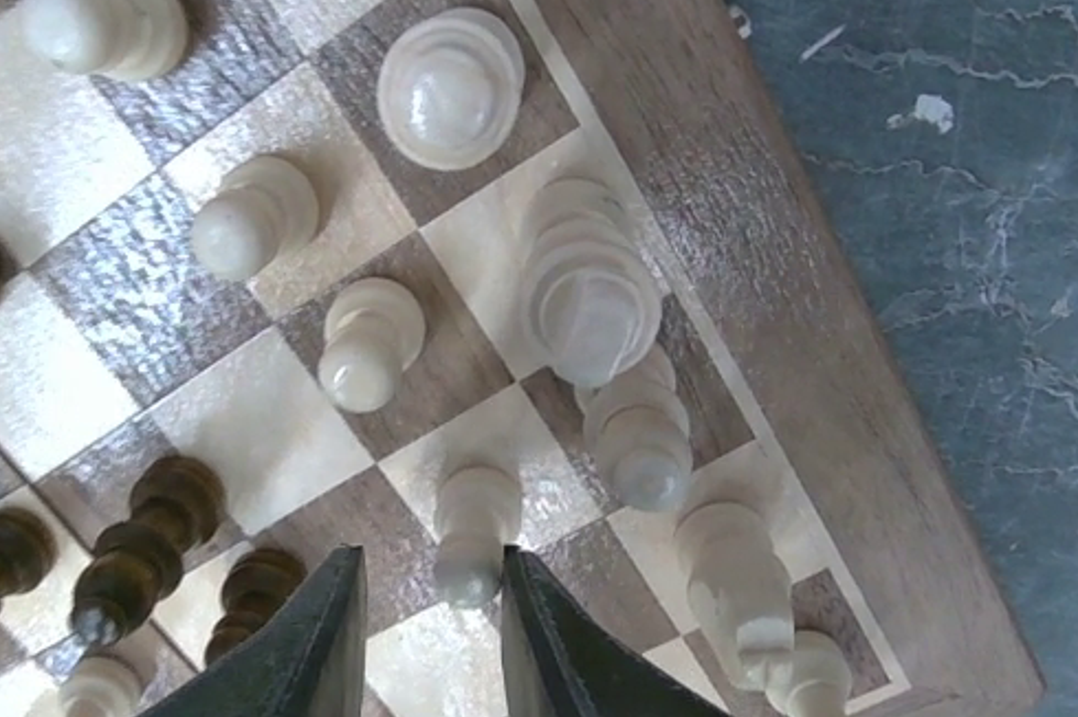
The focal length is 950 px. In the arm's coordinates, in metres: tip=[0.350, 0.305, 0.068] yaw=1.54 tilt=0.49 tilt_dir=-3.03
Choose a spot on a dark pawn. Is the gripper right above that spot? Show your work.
Dark pawn: at (12, 544)
Spot straight below the gripper: (434, 555)
Offset right in the image ≈ -0.079 m
Offset up in the image ≈ -0.006 m
Image right, in the arm's axes = (cos(yaw), sin(yaw)) = (cos(1.54), sin(1.54)) = (0.031, 1.000)
Image up, in the arm's axes = (-sin(yaw), cos(yaw)) = (-1.000, 0.031)
Move = offset right * image right + offset up * image up = -0.079 * (0.031, 1.000) + (-0.006) * (-1.000, 0.031) = (0.004, -0.079) m
Target = tip + move = (0.350, 0.305) + (0.004, -0.079) = (0.354, 0.226) m
Length of the move = sqrt(0.004^2 + (-0.079)^2) = 0.079 m
Lined up (within 0.02 m)? 0.079 >= 0.02, so no
